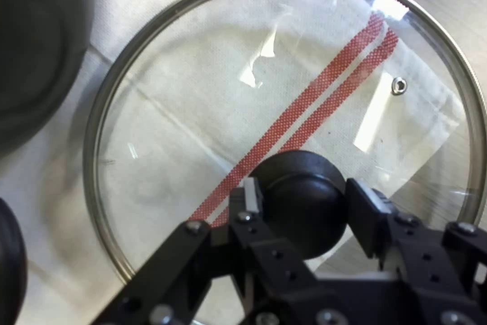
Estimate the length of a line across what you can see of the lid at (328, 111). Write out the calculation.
Actual size ~ 23.6 cm
Opposite edges: (84, 152), (478, 87)
Size in the image = sqrt((478 - 84)**2 + (152 - 87)**2) = 399 px
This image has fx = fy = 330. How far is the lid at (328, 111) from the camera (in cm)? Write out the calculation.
Depth = focal length * actual size / size in the image = 330 * 23.6 / 399 = 19.5 cm
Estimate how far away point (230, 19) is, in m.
0.206
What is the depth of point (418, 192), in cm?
23.0
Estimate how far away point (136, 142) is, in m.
0.223
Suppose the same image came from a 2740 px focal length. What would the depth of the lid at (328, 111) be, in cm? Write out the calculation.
Depth = focal length * actual size / size in the image = 2740 * 23.6 / 399 = 162.1 cm
